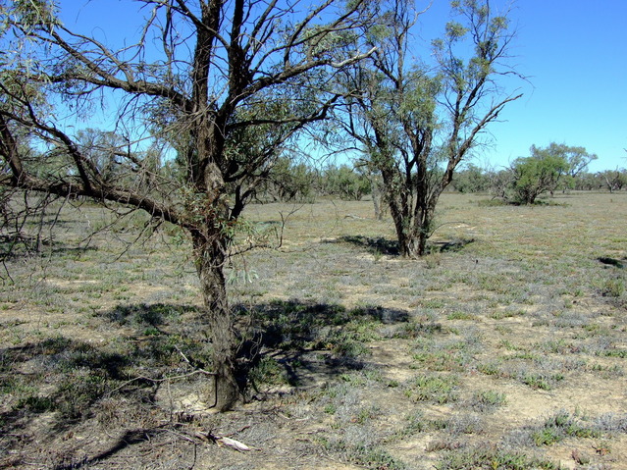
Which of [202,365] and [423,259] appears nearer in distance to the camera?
[202,365]

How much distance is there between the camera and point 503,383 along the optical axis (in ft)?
23.5

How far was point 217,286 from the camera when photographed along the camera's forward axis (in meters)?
6.00

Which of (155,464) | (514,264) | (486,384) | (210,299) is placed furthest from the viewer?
(514,264)

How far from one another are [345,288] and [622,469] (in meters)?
9.18

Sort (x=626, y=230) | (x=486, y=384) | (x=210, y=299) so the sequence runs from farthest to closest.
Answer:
(x=626, y=230) → (x=486, y=384) → (x=210, y=299)

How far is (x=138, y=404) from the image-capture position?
6332 mm

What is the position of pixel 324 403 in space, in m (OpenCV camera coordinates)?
(0.14, 2.15, 6.44)

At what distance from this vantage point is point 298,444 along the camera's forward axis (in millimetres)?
5410

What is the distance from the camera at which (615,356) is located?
8.19 metres

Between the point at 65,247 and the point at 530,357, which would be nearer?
the point at 530,357

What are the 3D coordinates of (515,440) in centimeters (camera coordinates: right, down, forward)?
(218, 221, 545)

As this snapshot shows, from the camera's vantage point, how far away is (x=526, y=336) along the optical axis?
9.38 metres

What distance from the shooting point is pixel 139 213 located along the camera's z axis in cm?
752

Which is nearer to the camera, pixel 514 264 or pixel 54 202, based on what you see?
pixel 54 202

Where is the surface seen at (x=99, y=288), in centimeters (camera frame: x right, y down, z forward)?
(-542, 137, 1280)

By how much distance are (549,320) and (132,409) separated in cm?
818

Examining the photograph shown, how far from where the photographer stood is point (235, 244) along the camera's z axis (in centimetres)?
552

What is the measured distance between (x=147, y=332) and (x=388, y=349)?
435cm

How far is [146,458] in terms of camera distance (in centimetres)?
502

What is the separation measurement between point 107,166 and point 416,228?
14.5 meters

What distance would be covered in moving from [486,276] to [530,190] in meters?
39.3

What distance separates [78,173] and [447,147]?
1410 cm
